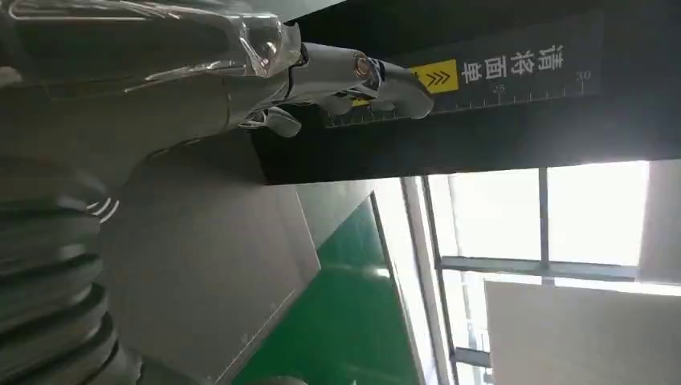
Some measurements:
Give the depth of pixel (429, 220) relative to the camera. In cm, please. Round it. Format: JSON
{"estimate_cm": 254}
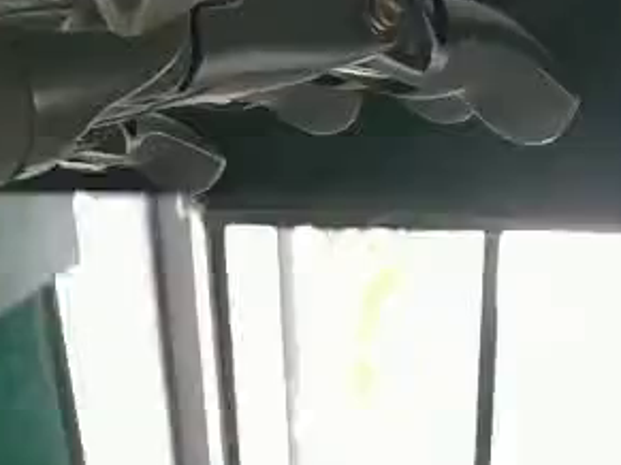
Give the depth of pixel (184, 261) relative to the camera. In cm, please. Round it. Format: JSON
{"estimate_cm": 249}
